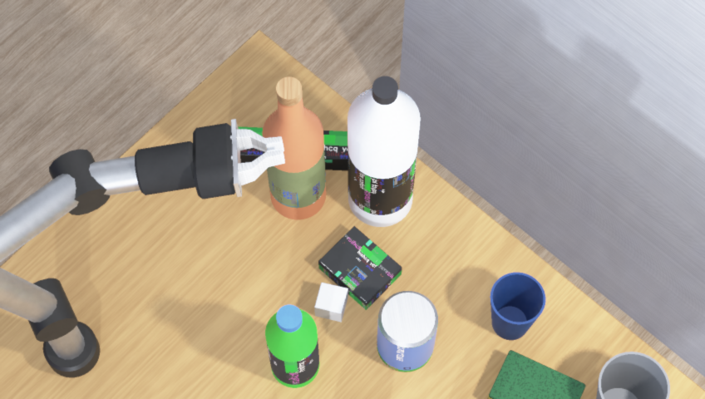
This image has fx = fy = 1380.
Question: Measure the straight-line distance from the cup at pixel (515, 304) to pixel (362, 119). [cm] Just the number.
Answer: 35

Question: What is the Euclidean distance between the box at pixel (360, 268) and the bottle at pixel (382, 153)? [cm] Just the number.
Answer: 21

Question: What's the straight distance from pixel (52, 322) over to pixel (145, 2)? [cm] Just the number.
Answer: 149

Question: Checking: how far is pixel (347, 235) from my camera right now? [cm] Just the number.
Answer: 183

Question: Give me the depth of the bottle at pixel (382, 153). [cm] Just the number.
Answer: 166

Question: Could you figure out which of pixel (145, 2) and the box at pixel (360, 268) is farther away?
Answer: pixel (145, 2)

